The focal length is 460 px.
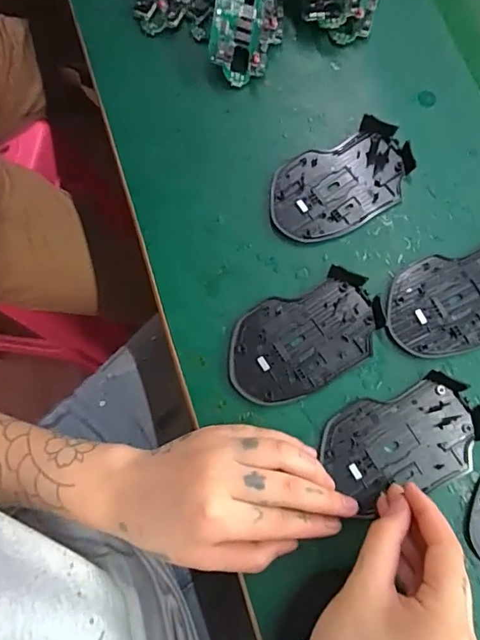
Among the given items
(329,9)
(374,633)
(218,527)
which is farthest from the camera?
(329,9)

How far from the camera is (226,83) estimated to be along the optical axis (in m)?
0.394

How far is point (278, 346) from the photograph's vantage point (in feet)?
1.089

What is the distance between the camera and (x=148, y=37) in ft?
1.399

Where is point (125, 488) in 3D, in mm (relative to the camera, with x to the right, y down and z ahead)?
(-68, 106, 296)

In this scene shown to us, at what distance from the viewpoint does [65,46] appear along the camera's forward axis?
2.639 ft

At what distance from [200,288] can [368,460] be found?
0.571 feet

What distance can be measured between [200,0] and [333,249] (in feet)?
0.822

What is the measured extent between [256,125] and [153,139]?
0.093 metres

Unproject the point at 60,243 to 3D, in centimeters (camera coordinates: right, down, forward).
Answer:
(-22.0, -9.6, 61.8)

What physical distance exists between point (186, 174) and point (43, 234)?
0.300 metres

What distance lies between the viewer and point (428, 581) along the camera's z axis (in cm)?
22.0

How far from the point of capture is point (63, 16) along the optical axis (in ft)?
2.542

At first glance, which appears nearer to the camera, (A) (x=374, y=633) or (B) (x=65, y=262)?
(A) (x=374, y=633)

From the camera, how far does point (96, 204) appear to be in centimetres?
100.8

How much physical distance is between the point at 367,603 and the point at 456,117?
0.359m

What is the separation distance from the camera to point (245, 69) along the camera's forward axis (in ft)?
1.278

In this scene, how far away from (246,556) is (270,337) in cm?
14.4

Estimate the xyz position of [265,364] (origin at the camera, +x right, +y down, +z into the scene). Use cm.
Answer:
(2.2, 3.2, 32.8)

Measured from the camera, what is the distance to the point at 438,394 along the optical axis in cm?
30.8

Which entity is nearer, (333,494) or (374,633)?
(374,633)

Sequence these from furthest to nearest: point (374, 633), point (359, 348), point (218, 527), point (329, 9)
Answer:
1. point (329, 9)
2. point (359, 348)
3. point (218, 527)
4. point (374, 633)
